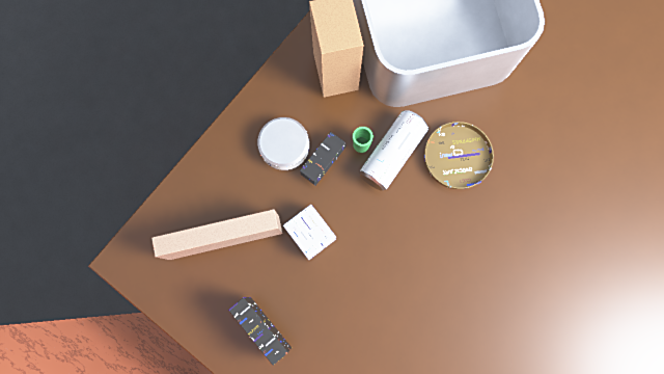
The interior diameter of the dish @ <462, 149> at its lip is 11.2 cm.
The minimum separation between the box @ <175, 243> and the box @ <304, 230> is 0.6 cm.
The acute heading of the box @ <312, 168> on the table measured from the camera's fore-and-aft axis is 38°.
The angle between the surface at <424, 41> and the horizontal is 0°.
